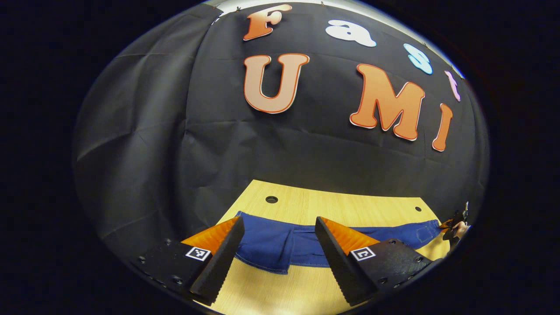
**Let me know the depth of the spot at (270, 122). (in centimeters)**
The depth is 57.6 cm.

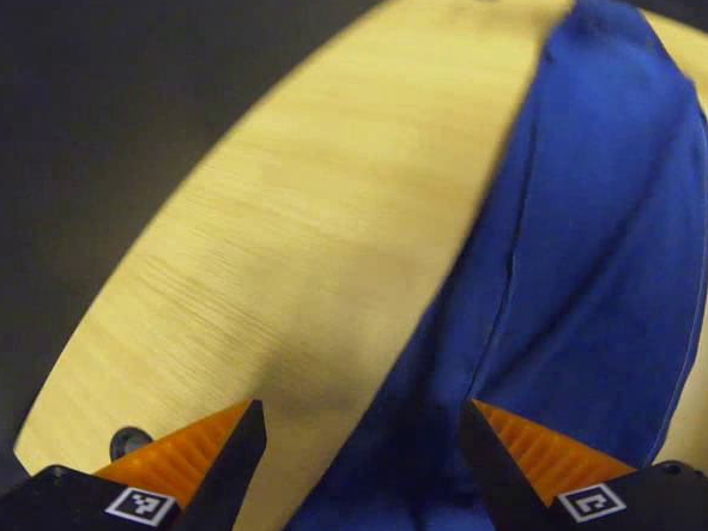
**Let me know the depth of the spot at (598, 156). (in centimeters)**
The depth is 25.0 cm.

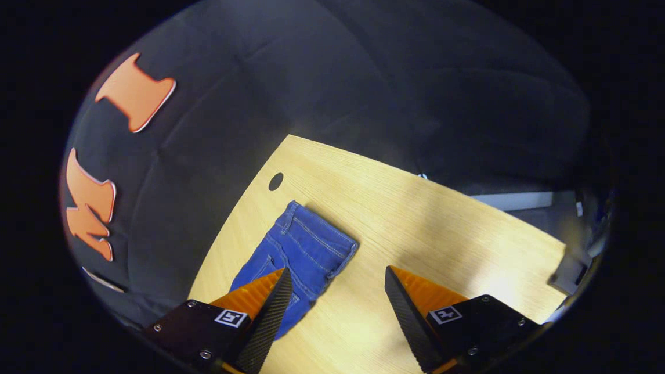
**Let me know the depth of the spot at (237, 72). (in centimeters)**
The depth is 33.4 cm.

